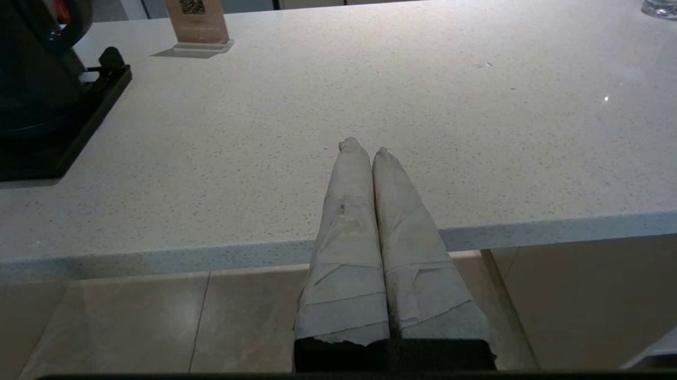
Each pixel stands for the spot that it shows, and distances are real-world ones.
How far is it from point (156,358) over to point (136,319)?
roughly 176 millimeters
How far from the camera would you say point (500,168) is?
roughly 376 millimeters
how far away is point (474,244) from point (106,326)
roughly 1351 millimeters
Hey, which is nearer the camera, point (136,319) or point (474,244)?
point (474,244)
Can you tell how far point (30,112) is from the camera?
roughly 430 millimeters
